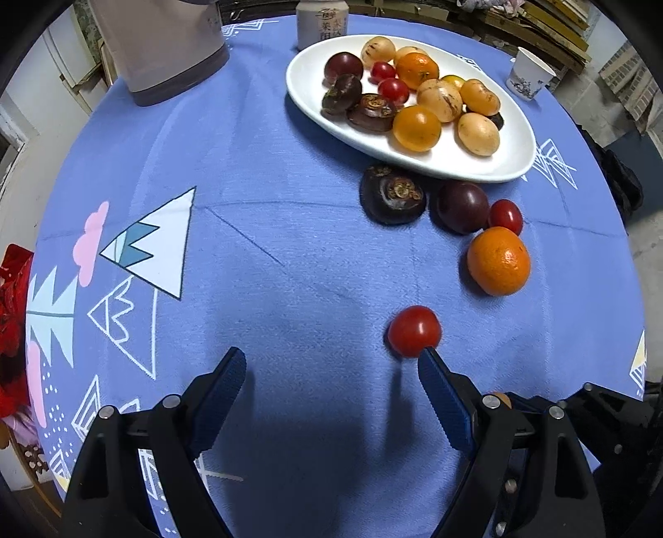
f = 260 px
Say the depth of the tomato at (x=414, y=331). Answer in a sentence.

The camera sees the tomato at (x=414, y=331) at a depth of 133mm.

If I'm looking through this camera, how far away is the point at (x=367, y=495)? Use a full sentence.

The distance from the camera to the point at (x=367, y=495) comes out to 126mm.

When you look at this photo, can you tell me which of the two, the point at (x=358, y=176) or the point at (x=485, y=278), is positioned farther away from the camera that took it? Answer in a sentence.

Of the point at (x=358, y=176) and the point at (x=485, y=278), the one with the larger depth is the point at (x=358, y=176).

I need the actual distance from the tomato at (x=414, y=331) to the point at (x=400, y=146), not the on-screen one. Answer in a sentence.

A string stretched from the tomato at (x=414, y=331) to the point at (x=400, y=146) would measure 146mm.

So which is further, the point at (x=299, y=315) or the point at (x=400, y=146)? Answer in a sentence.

Between the point at (x=299, y=315) and the point at (x=400, y=146), the one lying at greater depth is the point at (x=400, y=146).

